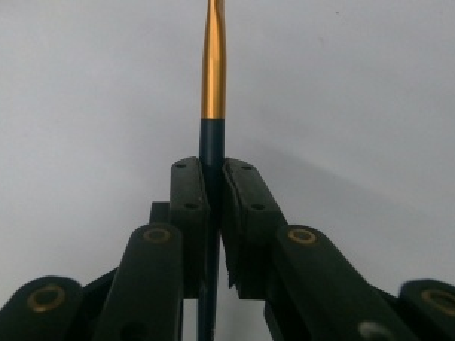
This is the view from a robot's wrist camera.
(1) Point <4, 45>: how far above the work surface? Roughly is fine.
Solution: Its height is 0 cm.
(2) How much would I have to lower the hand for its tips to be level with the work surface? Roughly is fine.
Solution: The drop is 3 cm.
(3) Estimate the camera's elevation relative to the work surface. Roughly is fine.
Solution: The camera is at 15 cm.
